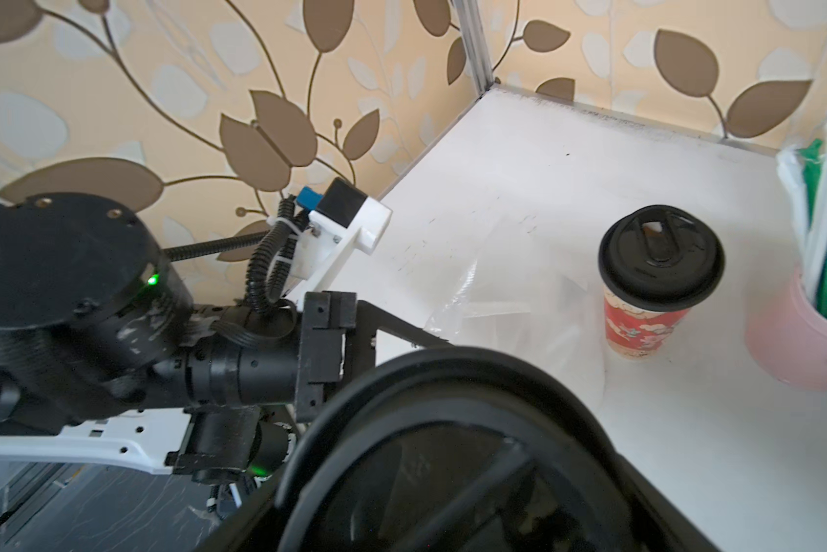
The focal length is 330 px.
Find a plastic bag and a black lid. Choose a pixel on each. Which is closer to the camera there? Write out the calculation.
Plastic bag: pixel (519, 310), depth ≈ 46.8 cm
Black lid: pixel (662, 259), depth ≈ 25.4 cm
Comparison: 25.4 < 46.8
Answer: black lid
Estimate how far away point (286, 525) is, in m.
0.07
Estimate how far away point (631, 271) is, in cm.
25.7
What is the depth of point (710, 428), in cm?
33.9
